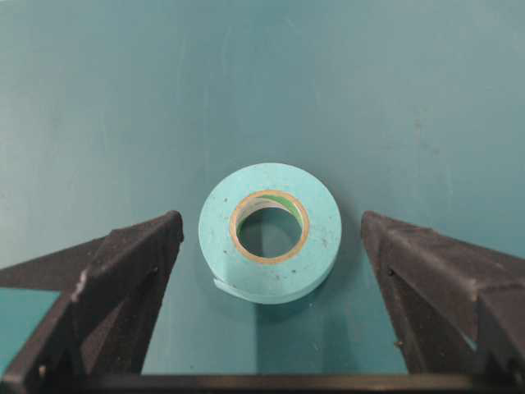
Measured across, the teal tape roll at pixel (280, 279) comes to 5 centimeters.
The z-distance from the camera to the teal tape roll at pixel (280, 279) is 19 centimeters.
